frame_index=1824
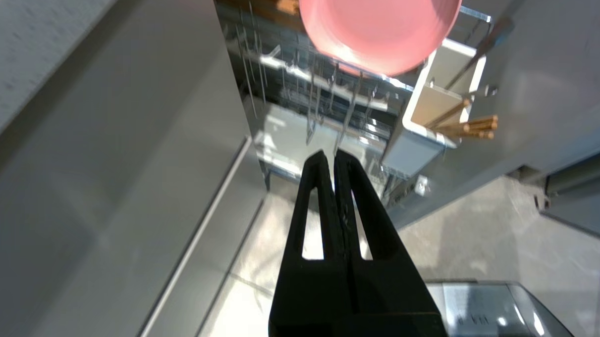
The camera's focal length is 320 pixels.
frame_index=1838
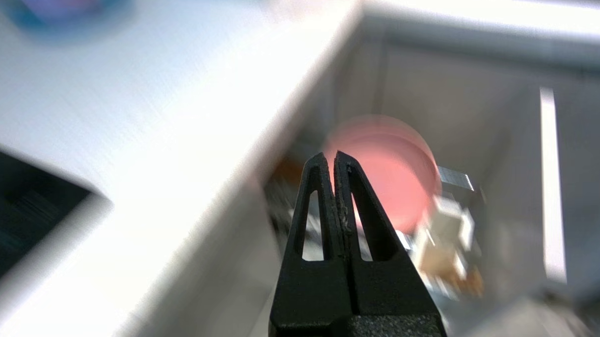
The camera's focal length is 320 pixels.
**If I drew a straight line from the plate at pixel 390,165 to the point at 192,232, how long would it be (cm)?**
41.0

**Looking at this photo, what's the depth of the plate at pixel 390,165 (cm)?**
62.3

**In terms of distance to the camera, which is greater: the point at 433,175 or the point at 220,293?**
point at 433,175

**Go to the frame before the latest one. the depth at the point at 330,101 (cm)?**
63.4

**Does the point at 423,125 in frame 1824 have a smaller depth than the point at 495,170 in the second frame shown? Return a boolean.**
True

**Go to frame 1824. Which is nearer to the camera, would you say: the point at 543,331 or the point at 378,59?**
point at 378,59

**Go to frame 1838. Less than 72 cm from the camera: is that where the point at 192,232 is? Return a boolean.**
True

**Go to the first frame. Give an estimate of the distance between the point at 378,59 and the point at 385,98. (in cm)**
7.4

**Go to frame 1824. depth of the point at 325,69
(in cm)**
57.7

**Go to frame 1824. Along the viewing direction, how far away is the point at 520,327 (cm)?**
64.3

